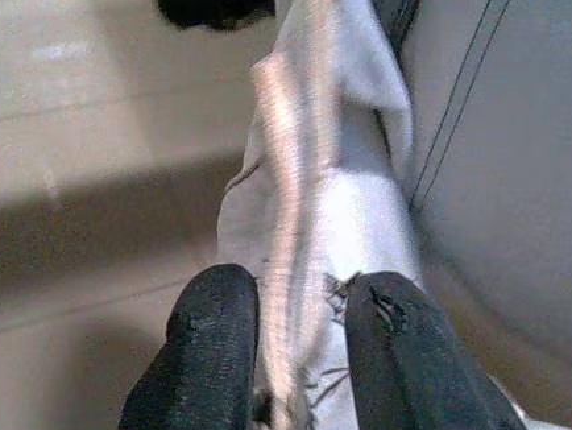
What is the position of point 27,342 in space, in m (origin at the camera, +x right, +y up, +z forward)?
(-0.416, -0.204, 0.827)

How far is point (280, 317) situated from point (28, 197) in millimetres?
1000

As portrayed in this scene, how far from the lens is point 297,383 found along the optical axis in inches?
3.83

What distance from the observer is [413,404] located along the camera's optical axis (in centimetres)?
6.4

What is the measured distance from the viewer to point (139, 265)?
91.9 cm

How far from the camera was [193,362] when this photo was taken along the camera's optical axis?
6.7 centimetres

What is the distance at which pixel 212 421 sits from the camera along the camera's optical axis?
2.35 inches

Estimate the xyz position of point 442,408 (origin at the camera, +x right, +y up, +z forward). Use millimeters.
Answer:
(19, -23, 63)

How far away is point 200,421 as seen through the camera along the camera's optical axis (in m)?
0.060

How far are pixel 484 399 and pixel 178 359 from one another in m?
0.038

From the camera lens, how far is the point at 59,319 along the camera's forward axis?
85.3 centimetres

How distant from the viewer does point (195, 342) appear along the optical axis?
0.230ft

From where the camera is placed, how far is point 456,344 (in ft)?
0.241

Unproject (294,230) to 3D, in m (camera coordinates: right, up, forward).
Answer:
(0.002, -0.003, 0.103)

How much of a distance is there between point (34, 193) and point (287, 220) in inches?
39.26
